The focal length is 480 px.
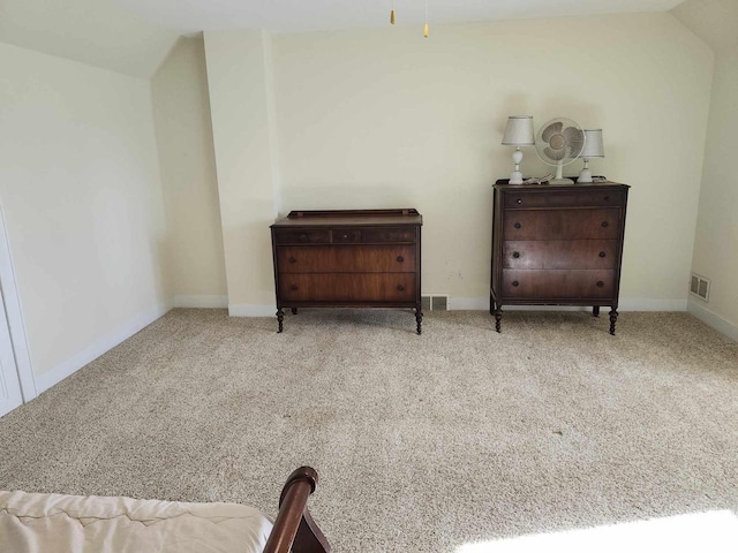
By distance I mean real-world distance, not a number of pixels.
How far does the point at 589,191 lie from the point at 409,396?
1.86 m

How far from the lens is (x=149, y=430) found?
2.33 metres

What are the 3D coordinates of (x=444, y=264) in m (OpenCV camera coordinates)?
(0.62, -0.10, 3.98)

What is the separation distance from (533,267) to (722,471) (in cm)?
173

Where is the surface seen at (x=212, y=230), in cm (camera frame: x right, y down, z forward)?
(-133, -39, 411)

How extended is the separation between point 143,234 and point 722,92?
4.36m

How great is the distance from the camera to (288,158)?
3.88 meters

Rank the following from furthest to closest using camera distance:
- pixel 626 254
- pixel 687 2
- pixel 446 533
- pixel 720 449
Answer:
1. pixel 626 254
2. pixel 687 2
3. pixel 720 449
4. pixel 446 533

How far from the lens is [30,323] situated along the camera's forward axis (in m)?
2.70

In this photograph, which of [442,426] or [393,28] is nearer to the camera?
[442,426]

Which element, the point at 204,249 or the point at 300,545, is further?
the point at 204,249

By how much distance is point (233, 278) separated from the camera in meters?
3.98

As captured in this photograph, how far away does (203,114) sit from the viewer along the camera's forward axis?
3.87 meters

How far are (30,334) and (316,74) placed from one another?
260 cm

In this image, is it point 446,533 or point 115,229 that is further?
point 115,229

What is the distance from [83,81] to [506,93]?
293 centimetres

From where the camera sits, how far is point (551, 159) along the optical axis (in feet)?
11.6

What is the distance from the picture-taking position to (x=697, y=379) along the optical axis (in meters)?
2.71

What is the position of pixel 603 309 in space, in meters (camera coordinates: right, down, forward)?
(1.89, 0.26, 3.88)

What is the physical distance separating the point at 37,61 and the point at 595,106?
366 centimetres

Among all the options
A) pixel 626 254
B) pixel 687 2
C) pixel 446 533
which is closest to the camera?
pixel 446 533

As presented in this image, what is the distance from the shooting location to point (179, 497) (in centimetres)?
186

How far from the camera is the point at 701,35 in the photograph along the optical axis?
3303 mm
